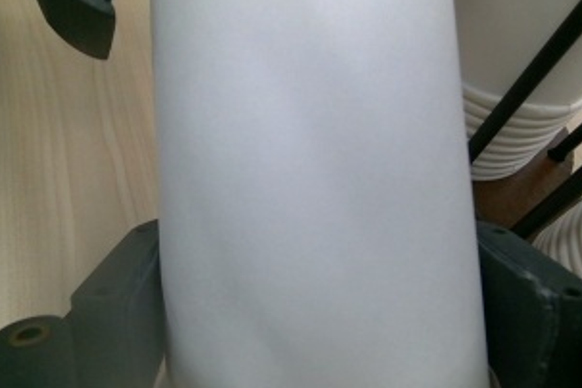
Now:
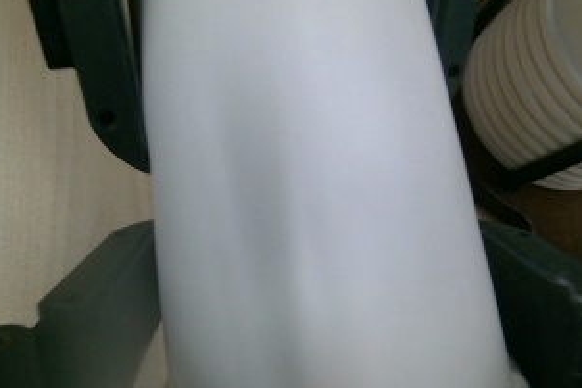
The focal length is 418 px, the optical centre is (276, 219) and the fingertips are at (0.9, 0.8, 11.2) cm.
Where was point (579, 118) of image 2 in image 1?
[474, 111]
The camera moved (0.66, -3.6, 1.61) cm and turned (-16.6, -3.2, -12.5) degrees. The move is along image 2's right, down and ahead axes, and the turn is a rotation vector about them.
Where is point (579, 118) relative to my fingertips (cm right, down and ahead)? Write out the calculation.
Same point in image 1: (474, 111)
Lens distortion: small
Without the rotation = (474, 111) rotated by (16.6, 3.2, 12.5) degrees = (564, 20)
Disparity in y = 20 - 118 = -98 px
Pixels from centre = 20 - 219 = -199 px
Depth = (focal length * move down - pixels from centre * move ahead) / disparity = (418 * (-3.6) - (-199) * 1.61) / (-98) = (-1504.8 - (-320.39)) / (-98) = -1184.41 / (-98) = 12.1 cm
Right of the camera = (x - centre x) * depth / focal length = (579 - 276) * 12.1 / 418 = 8.8 cm
Down from the camera = (y - centre y) * depth / focal length = (118 - 219) * 12.1 / 418 = -2.9 cm
From the fingertips = (right, down, depth) - fingertips = (8.8, -2.9, 12.1) - (0.9, 0.8, 11.2) = (7.9, -3.7, 0.9) cm
Would closing now pinch that exact spot? no
